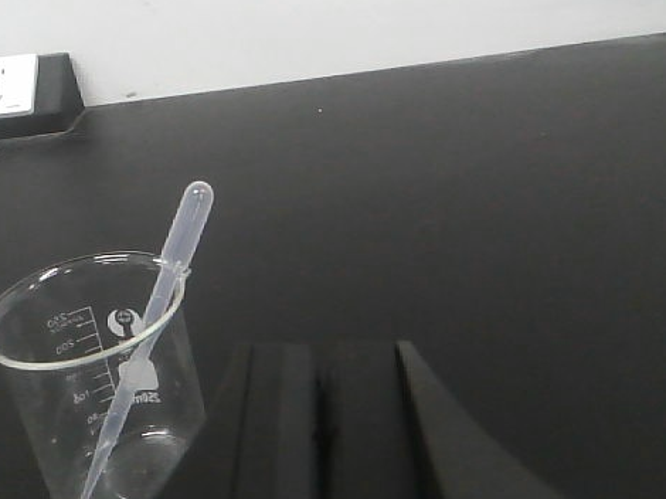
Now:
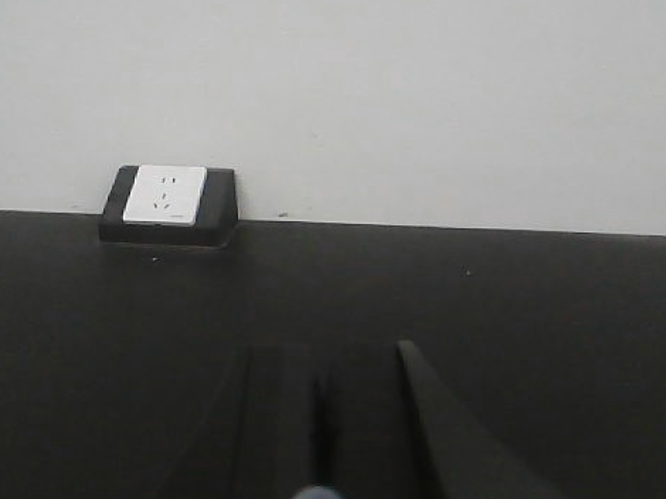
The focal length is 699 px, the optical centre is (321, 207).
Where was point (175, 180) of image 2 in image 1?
[4, 71]
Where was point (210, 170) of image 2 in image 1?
[41, 57]
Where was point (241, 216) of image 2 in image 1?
[87, 102]
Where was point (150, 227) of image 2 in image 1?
out of view
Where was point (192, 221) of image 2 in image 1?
[30, 109]
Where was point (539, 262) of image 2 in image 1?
[384, 92]
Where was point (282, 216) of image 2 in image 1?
[131, 96]
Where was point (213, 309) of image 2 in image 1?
[63, 179]
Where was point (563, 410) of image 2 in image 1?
[408, 192]
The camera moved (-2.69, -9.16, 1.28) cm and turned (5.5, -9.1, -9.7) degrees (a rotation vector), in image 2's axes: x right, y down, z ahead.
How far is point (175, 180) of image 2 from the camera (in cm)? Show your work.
In image 1: (4, 71)
Lens distortion: small
With the camera's turn undone = (4, 71) rotated by (-5.5, 9.1, 9.7) degrees = (153, 106)
Parallax in y = 106 - 180 = -74 px
Pixels from centre = 106 - 207 = -101 px
Depth = (focal length * move down - pixels from centre * move ahead) / parallax = (699 * (-9.16) - (-101) * 1.28) / (-74) = (-6402.84 - (-129.28)) / (-74) = -6273.56 / (-74) = 84.8 cm
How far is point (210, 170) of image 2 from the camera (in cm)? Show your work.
In image 1: (41, 57)
Lens distortion: small
With the camera's turn undone = (41, 57) rotated by (-5.5, 9.1, 9.7) degrees = (188, 98)
Parallax in y = 98 - 170 = -72 px
Pixels from centre = 98 - 207 = -109 px
Depth = (focal length * move down - pixels from centre * move ahead) / parallax = (699 * (-9.16) - (-109) * 1.28) / (-72) = (-6402.84 - (-139.52)) / (-72) = -6263.32 / (-72) = 87.0 cm
